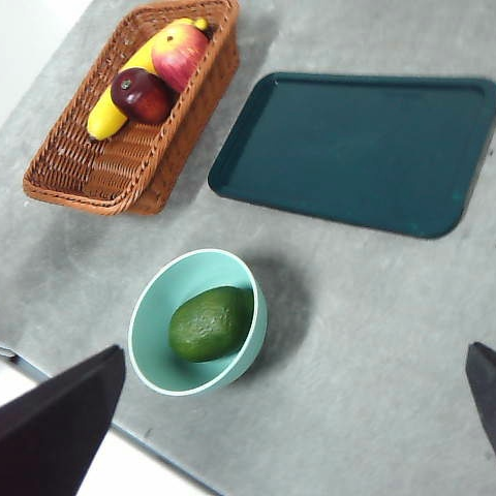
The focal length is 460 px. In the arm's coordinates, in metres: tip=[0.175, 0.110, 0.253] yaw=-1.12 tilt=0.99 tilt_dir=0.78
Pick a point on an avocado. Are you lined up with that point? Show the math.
Avocado: pixel (210, 323)
Where the gripper would land, going straight down: (451, 461)
Offset right in the image: about -0.159 m
Offset up in the image: about 0.098 m
Image right, in the arm's axes = (cos(yaw), sin(yaw)) = (cos(-1.12), sin(-1.12)) = (0.436, -0.900)
Image up, in the arm's axes = (-sin(yaw), cos(yaw)) = (0.900, 0.436)
Move = offset right * image right + offset up * image up = -0.159 * (0.436, -0.900) + 0.098 * (0.900, 0.436) = (0.019, 0.186) m
Target = tip + move = (0.175, 0.110) + (0.019, 0.186) = (0.194, 0.296) m
Length of the move = sqrt(0.019^2 + 0.186^2) = 0.187 m
Lined up (within 0.02 m)? 0.187 >= 0.02, so no
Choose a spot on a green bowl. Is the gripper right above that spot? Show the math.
Green bowl: pixel (147, 351)
Where the gripper would land, going straight down: (451, 461)
Offset right in the image: about -0.218 m
Offset up in the image: about 0.084 m
Image right, in the arm's axes = (cos(yaw), sin(yaw)) = (cos(-1.12), sin(-1.12)) = (0.436, -0.900)
Image up, in the arm's axes = (-sin(yaw), cos(yaw)) = (0.900, 0.436)
Move = offset right * image right + offset up * image up = -0.218 * (0.436, -0.900) + 0.084 * (0.900, 0.436) = (-0.019, 0.233) m
Target = tip + move = (0.175, 0.110) + (-0.019, 0.233) = (0.156, 0.343) m
Length of the move = sqrt((-0.019)^2 + 0.233^2) = 0.234 m
Lined up (within 0.02 m)? 0.234 >= 0.02, so no
